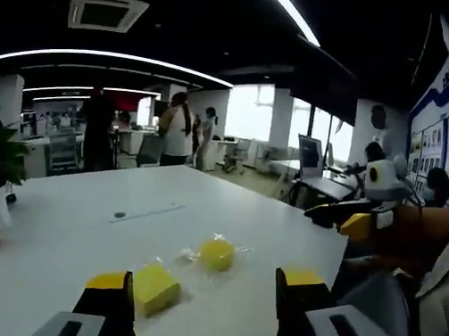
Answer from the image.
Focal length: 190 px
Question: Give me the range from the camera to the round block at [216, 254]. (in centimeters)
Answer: 39.3 cm

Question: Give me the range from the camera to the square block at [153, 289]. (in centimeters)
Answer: 27.2 cm

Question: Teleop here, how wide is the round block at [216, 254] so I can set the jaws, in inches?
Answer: 2.9 in

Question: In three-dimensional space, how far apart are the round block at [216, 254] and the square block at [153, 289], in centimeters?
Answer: 16.5 cm

